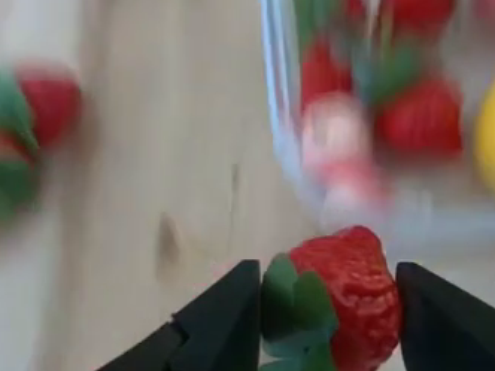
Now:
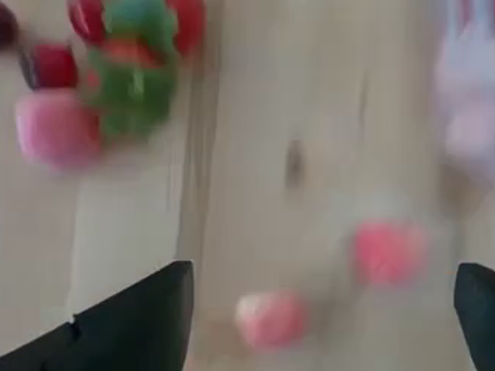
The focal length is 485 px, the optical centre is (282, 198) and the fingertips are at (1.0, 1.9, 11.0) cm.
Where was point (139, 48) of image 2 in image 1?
[1, 139]
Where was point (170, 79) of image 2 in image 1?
[34, 169]
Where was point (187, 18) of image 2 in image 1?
[51, 108]
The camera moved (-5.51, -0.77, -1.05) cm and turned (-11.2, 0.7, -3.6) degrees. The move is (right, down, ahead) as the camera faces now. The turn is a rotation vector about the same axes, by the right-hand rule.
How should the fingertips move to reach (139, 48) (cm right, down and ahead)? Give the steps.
In image 1: (1, 139)
Lens distortion: small
With the camera's turn undone = (1, 139) rotated by (11.2, -0.7, 3.6) degrees = (-13, 19)
Parallax in x = -13 − 139 = -152 px
Pixels from centre = -13 − 282 = -295 px
Depth = (focal length × move right − pixels from centre × move ahead) / parallax = (485 × (-5.51) − (-295) × (-1.05)) / (-152) = (-2672.35 − 309.75) / (-152) = -2982.1 / (-152) = 19.6 cm
Right of the camera = (x − centre x) × depth / focal length = (139 − 282) × 19.6 / 485 = -5.8 cm
Down from the camera = (y − centre y) × depth / focal length = (48 − 198) × 19.6 / 485 = -6.1 cm
Offset = (right, down, depth) − fingertips = (-5.8, -6.1, 19.6) − (1.0, 1.9, 11.0) = (-6.8, -8.0, 8.6) cm
If I closed now, would that point be between the fingertips? no
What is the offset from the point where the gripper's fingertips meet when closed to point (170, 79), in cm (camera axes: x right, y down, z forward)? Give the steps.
In image 1: (34, 169)
Lens distortion: small
With the camera's turn undone = (34, 169) rotated by (11.2, -0.7, 3.6) degrees = (23, 54)
Parallax in x = 23 − 170 = -147 px
Pixels from centre = 23 − 282 = -259 px
Depth = (focal length × move right − pixels from centre × move ahead) / parallax = (485 × (-5.51) − (-259) × (-1.05)) / (-147) = (-2672.35 − 271.95) / (-147) = -2944.3 / (-147) = 20.0 cm
Right of the camera = (x − centre x) × depth / focal length = (170 − 282) × 20.0 / 485 = -4.6 cm
Down from the camera = (y − centre y) × depth / focal length = (79 − 198) × 20.0 / 485 = -4.9 cm
Offset = (right, down, depth) − fingertips = (-4.6, -4.9, 20.0) − (1.0, 1.9, 11.0) = (-5.6, -6.8, 9.0) cm
If I closed now, would that point be between the fingertips? no
